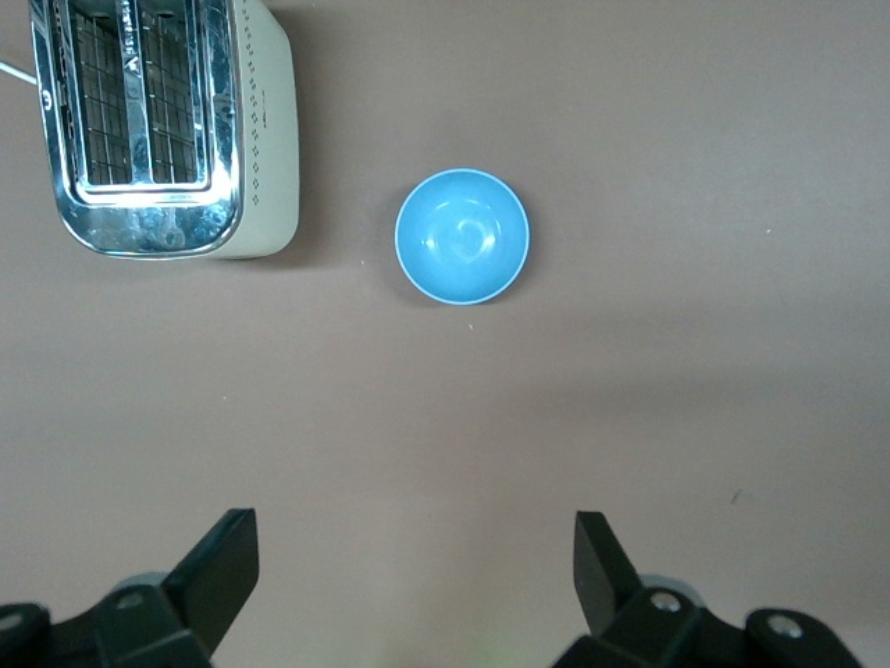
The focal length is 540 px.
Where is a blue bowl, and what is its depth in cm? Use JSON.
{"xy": [462, 226], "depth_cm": 58.2}
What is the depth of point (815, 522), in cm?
63.2
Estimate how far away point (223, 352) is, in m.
0.615
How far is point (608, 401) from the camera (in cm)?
61.6
